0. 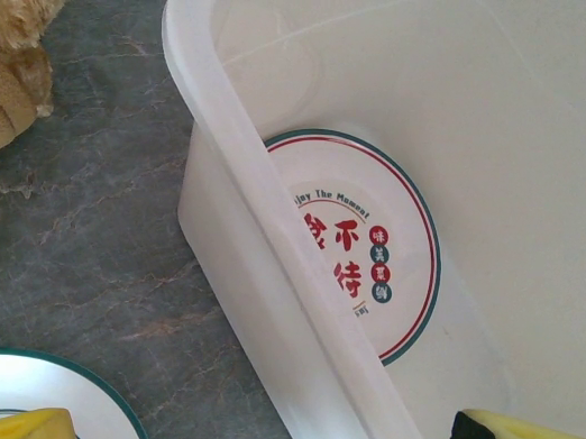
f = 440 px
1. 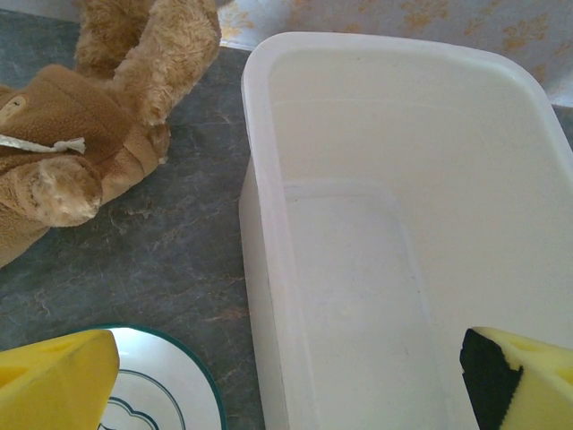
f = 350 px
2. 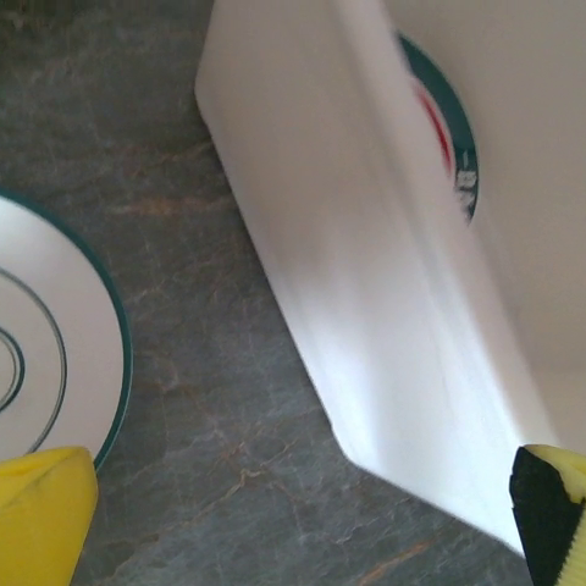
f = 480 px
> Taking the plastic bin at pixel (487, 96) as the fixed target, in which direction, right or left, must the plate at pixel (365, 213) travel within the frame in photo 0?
Right
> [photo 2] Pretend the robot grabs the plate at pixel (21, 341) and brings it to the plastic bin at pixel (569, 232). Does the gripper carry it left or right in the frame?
Right
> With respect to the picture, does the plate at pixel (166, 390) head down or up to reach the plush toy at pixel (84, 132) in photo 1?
Up
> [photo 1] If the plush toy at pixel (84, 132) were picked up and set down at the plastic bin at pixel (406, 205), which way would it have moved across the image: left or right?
Right
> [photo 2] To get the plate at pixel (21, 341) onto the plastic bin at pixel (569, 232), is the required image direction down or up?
Up
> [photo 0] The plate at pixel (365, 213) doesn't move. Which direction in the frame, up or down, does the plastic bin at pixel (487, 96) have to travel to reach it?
Down
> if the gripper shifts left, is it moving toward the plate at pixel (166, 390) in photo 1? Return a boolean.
True
